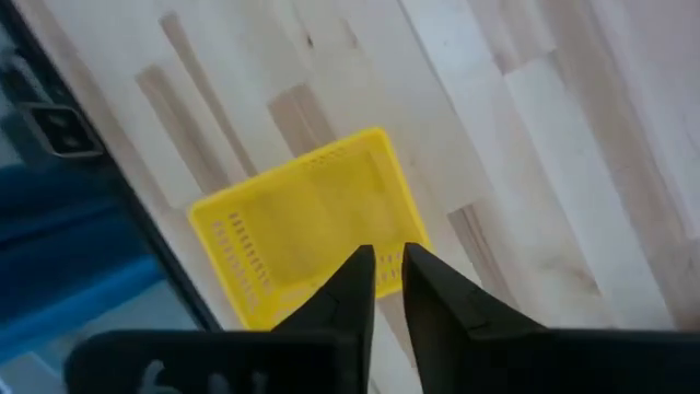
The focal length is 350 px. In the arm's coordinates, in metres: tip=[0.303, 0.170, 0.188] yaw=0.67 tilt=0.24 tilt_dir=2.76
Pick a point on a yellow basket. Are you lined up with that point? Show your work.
Yellow basket: at (282, 224)
Going straight down, the gripper lands at: (395, 188)
Offset right in the image ≈ -0.099 m
Offset up in the image ≈ -0.034 m
Image right, in the arm's axes = (cos(yaw), sin(yaw)) = (cos(0.67), sin(0.67)) = (0.784, 0.621)
Image up, in the arm's axes = (-sin(yaw), cos(yaw)) = (-0.621, 0.784)
Move = offset right · image right + offset up · image up = -0.099 · (0.784, 0.621) + (-0.034) · (-0.621, 0.784) = (-0.057, -0.088) m
Target = tip + move = (0.303, 0.170) + (-0.057, -0.088) = (0.246, 0.082) m
Length of the move = √((-0.057)² + (-0.088)²) = 0.105 m
Lined up (within 0.02 m)? 0.105 ≥ 0.02, so no
